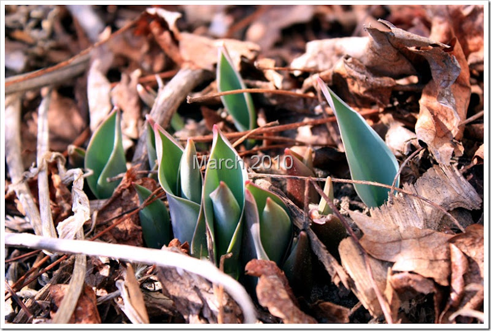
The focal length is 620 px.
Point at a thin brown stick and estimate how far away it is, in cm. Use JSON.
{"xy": [364, 182], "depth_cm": 33.7}
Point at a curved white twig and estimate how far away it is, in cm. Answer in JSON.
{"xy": [143, 258], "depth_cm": 30.1}
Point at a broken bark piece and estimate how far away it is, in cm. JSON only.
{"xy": [433, 190], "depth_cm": 34.3}
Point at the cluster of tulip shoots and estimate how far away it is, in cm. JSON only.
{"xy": [232, 194], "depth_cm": 32.1}
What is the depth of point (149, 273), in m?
0.336
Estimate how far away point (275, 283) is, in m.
0.301
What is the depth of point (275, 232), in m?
0.318
